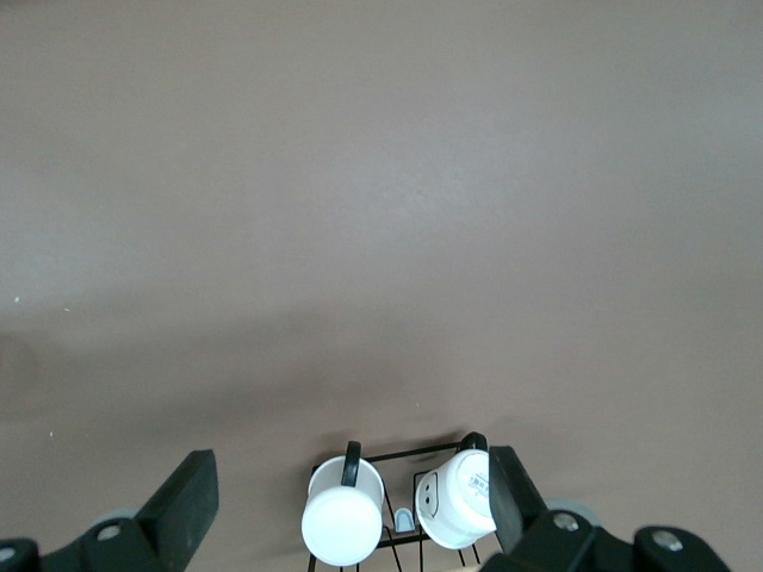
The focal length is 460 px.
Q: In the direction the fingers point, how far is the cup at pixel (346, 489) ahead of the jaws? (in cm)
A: 31.4 cm
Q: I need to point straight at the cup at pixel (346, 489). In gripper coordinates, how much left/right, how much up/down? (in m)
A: left by 0.028 m, then down by 0.196 m
